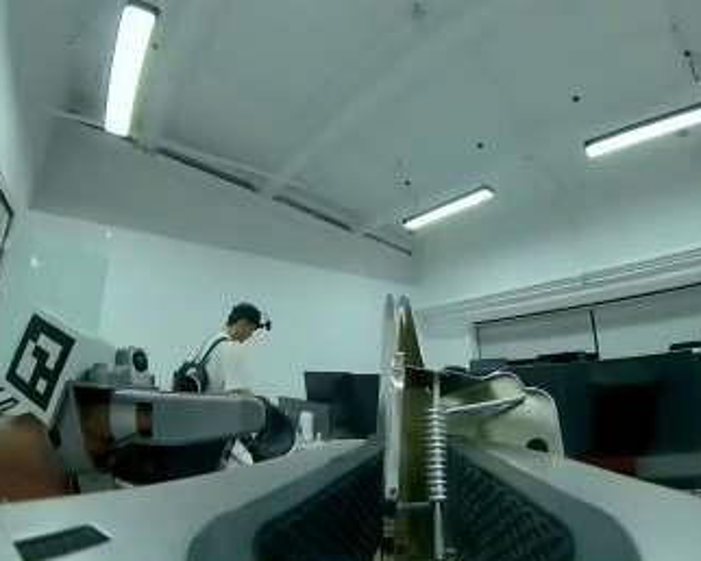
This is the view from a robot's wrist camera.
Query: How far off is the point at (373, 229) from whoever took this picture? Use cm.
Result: 489.0 cm
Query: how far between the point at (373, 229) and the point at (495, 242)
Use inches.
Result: 72.1 in
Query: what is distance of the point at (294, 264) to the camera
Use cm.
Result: 432.1 cm
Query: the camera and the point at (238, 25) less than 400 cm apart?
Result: yes
